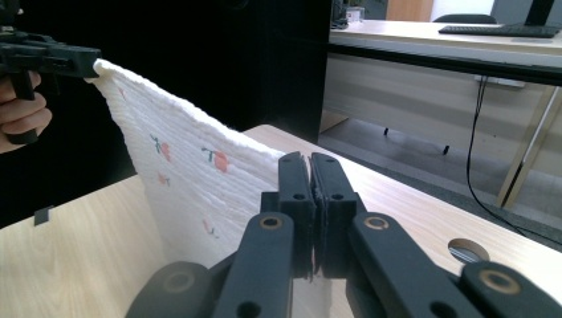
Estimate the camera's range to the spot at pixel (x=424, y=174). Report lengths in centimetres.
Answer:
Estimated at 168.4cm.
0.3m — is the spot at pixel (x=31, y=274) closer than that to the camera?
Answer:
No
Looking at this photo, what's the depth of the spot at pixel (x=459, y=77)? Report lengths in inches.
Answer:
The camera is 52.2in from the spot at pixel (x=459, y=77).
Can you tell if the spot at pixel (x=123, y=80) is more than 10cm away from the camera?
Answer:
Yes
